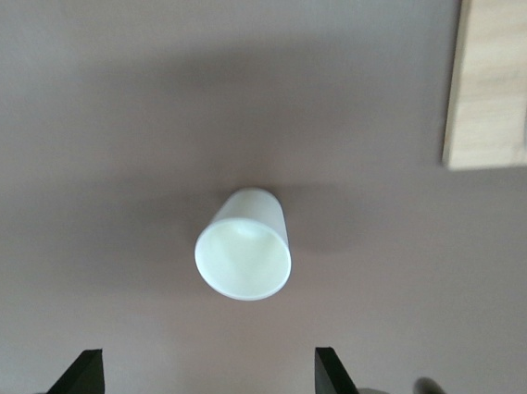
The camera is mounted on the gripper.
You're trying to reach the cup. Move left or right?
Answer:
Right
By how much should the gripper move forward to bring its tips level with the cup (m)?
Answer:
0.148 metres
